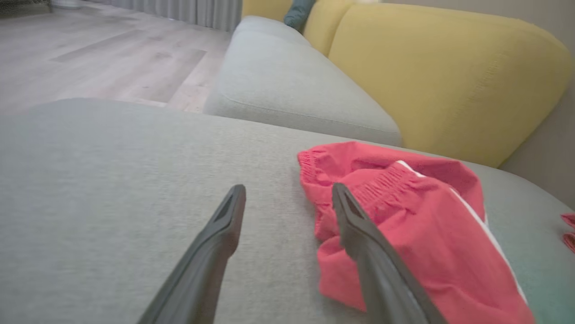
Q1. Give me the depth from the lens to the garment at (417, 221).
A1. Approx. 136 mm.

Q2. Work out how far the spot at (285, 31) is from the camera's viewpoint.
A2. Approx. 1604 mm.

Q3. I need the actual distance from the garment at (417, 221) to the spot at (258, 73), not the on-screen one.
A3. Approx. 598 mm.

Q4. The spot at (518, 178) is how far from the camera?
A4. Approx. 491 mm.

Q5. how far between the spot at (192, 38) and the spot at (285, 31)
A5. Approx. 1298 mm.

